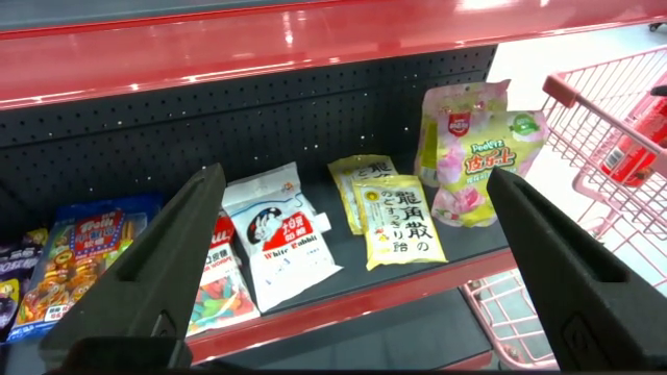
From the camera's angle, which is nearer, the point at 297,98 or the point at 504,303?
the point at 297,98

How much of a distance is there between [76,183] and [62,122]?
0.374ft

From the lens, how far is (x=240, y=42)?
0.692ft

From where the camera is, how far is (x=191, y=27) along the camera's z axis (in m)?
0.202

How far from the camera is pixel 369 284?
529mm

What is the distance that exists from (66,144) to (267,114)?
0.313 meters

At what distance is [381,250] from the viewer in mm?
547

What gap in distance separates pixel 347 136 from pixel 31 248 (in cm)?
56.9

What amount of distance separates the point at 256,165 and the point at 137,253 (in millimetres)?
582

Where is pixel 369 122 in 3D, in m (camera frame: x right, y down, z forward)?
(0.072, -0.142, 0.672)

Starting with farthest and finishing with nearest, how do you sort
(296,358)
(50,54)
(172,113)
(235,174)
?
(296,358), (235,174), (172,113), (50,54)

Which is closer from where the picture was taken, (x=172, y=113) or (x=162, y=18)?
(x=162, y=18)

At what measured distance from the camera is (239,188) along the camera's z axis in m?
0.588

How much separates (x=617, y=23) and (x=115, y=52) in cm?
36.0

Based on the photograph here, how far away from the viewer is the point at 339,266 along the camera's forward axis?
54.2cm

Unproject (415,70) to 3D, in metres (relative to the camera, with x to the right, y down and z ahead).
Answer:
(0.152, -0.229, 0.628)

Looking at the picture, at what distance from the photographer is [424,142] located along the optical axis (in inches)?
23.80

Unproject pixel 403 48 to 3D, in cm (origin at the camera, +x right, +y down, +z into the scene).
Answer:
(4.9, -10.1, 23.6)

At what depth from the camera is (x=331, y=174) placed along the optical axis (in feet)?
2.238

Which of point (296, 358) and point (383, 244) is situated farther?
point (296, 358)

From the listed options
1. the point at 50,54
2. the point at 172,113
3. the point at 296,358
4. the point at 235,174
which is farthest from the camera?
the point at 296,358

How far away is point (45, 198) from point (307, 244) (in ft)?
1.477

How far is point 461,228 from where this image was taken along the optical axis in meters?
0.604
